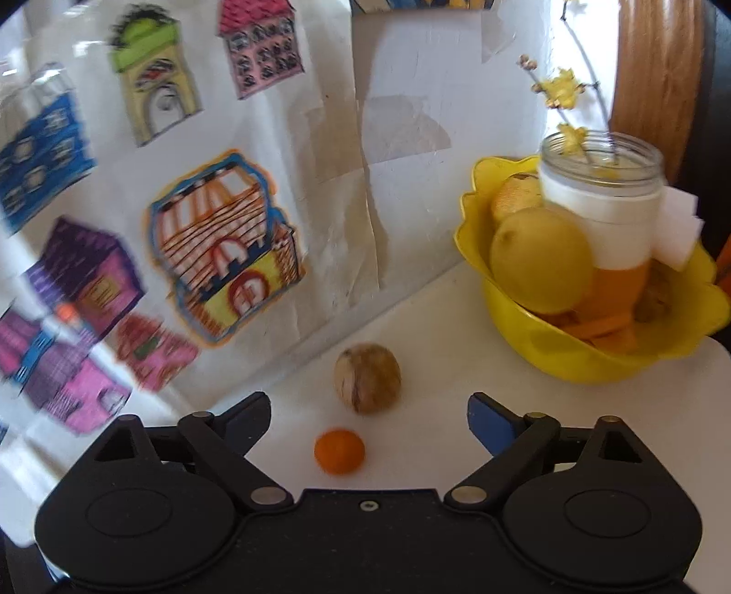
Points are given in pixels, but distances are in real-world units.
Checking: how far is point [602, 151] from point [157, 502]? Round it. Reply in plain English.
A straight line from point [602, 151] to point [157, 502] would be 0.24m long.
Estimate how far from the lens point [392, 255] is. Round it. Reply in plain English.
The camera sees point [392, 255] at a depth of 0.27m.
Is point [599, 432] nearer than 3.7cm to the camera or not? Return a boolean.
false
